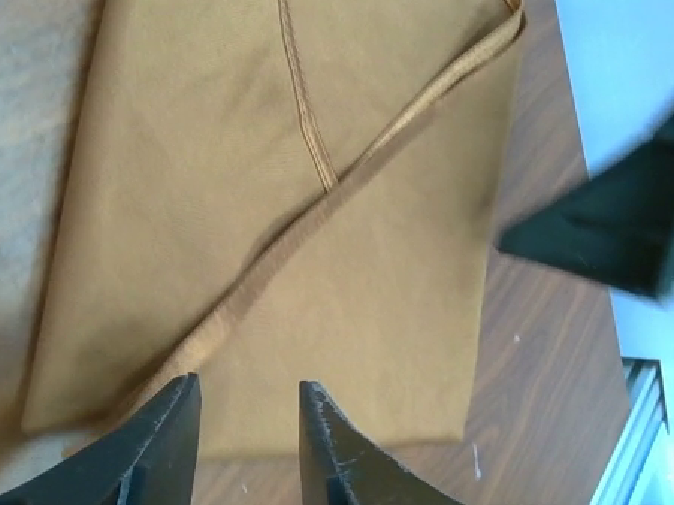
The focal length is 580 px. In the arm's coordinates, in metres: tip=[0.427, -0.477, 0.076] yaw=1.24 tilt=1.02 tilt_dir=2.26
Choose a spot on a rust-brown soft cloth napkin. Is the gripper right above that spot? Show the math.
Rust-brown soft cloth napkin: at (295, 114)
Spot straight below the gripper: (139, 365)
Gap right in the image ≈ 0.065 m
Gap up in the image ≈ 0.093 m
Image right, in the arm's axes = (cos(yaw), sin(yaw)) = (cos(1.24), sin(1.24)) = (0.325, 0.946)
Image up, in the arm's axes = (-sin(yaw), cos(yaw)) = (-0.946, 0.325)
Move = gap right * image right + gap up * image up = 0.065 * (0.325, 0.946) + 0.093 * (-0.946, 0.325) = (-0.067, 0.092) m
Target = tip + move = (0.427, -0.477) + (-0.067, 0.092) = (0.360, -0.385) m
Distance to move = sqrt((-0.067)^2 + 0.092^2) = 0.114 m
Lined up (within 0.02 m)? 0.114 >= 0.02, so no
